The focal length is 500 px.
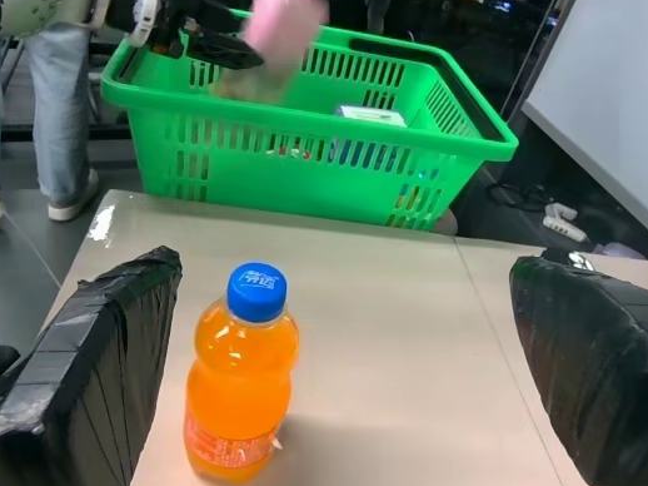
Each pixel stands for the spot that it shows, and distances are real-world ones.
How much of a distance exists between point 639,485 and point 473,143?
0.461 meters

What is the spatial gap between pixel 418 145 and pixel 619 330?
1.439 ft

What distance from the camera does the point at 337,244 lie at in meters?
0.519

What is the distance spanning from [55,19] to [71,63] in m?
0.946

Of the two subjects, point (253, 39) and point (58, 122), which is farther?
point (58, 122)

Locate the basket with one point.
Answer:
(312, 98)

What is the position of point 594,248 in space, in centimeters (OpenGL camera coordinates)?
(51.8, -1.0, -97.6)

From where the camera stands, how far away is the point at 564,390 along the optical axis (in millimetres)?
85

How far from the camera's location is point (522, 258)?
0.108 m

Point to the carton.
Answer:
(283,10)

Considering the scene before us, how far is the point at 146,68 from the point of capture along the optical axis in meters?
0.539

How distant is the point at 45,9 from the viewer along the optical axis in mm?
345

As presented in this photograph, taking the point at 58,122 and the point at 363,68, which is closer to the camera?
the point at 363,68

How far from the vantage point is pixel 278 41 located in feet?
1.535

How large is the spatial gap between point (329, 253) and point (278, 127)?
0.135 metres

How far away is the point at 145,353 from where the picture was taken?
83mm

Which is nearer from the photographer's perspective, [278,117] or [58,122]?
[278,117]

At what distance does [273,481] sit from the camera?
314 millimetres

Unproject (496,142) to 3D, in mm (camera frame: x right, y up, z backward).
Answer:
(173, 101, -504)
